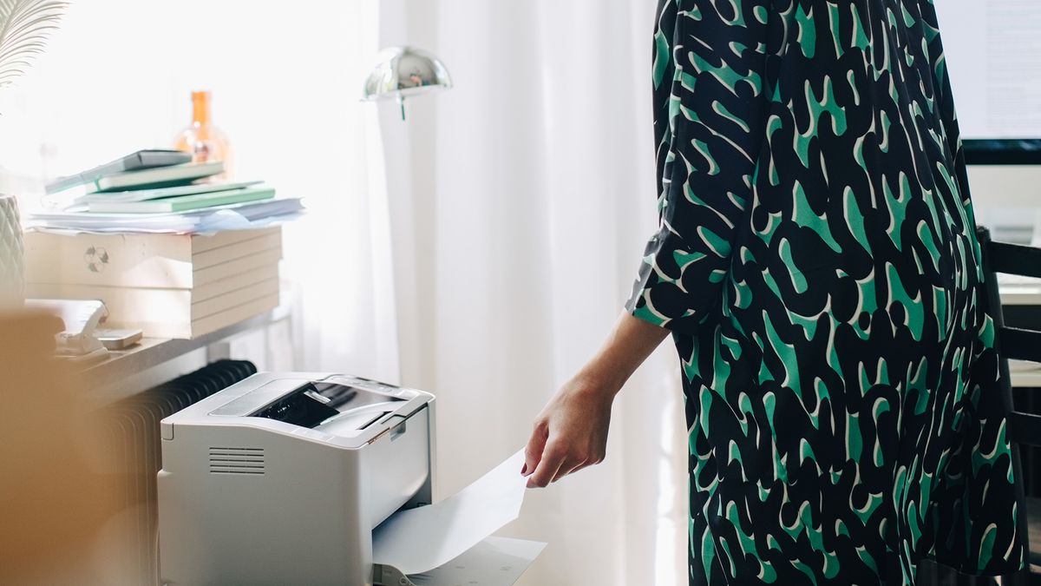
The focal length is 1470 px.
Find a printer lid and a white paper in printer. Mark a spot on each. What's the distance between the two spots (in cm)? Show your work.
Printer lid: pixel (309, 407), depth ≈ 209.8 cm
White paper in printer: pixel (452, 522), depth ≈ 192.7 cm
Offset in the image plane ≈ 25.2 cm
Depth offset = 209.8 - 192.7 = 17.1 cm
Straight-line distance = √(offset in the image plane² + depth offset²) = √(25.2² + 17.1²) = 30.5 cm
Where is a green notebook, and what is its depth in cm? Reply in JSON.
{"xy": [183, 202], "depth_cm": 229.6}
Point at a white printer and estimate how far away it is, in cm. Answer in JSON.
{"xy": [292, 480], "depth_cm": 186.7}
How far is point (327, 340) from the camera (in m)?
2.86
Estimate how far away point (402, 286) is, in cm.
281.9
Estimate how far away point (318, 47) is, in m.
2.79
